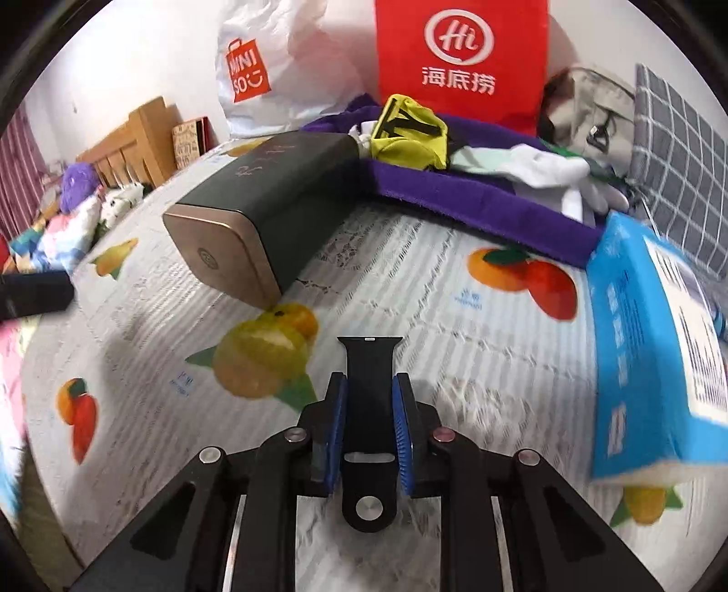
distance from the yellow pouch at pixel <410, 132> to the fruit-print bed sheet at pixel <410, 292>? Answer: That's roughly 168 mm.
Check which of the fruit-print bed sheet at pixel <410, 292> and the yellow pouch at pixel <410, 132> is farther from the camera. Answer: Looks like the yellow pouch.
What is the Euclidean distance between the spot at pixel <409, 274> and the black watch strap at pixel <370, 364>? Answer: Around 66 mm.
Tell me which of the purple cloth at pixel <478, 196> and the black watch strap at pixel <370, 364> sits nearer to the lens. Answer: Should be the black watch strap.
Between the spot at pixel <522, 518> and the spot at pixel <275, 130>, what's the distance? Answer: Close to 482 mm.
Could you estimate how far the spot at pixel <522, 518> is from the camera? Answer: Its depth is about 47 mm.
